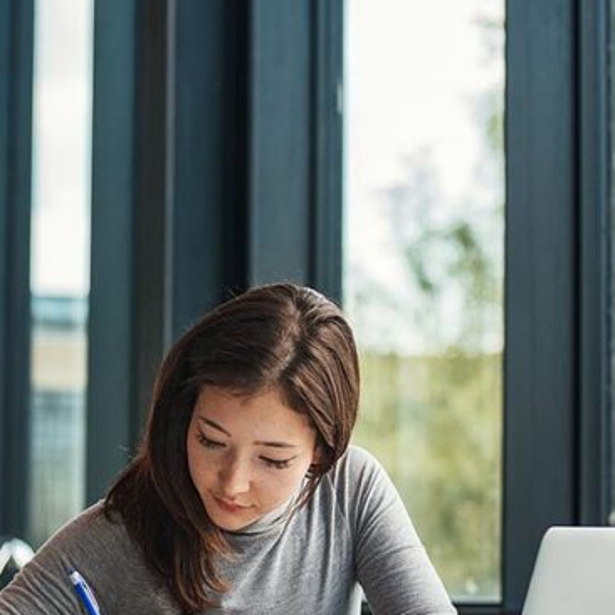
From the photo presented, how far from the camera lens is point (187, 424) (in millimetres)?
2378

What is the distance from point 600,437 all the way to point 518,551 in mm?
271

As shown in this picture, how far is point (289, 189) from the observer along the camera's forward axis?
3964 mm

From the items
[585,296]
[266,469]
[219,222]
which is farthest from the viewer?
[219,222]

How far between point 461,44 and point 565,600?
220cm

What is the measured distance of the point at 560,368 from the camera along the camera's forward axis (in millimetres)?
3519

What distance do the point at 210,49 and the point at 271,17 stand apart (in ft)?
0.71

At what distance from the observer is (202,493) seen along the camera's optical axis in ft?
7.63

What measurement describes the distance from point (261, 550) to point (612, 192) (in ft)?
4.45

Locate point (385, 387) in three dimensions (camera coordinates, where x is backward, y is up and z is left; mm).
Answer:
(-3875, -169, -165)

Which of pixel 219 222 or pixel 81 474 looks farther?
pixel 81 474

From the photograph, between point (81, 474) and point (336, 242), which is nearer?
point (336, 242)

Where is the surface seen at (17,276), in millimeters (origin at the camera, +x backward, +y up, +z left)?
(-5099, 87, 807)

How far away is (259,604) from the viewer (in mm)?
2409

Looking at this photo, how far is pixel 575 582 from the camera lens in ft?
5.76

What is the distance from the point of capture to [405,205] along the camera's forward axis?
3868 millimetres

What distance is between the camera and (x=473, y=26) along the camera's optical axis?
12.4 ft

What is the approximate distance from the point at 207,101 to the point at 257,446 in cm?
194

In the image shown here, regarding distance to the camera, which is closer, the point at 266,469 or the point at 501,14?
the point at 266,469

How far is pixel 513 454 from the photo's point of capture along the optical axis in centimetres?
353

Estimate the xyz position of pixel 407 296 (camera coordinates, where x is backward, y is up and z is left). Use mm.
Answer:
(-3849, 23, -210)

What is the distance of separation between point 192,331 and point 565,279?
132 centimetres

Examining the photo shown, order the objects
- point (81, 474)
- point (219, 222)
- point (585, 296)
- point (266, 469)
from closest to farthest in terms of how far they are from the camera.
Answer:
1. point (266, 469)
2. point (585, 296)
3. point (219, 222)
4. point (81, 474)
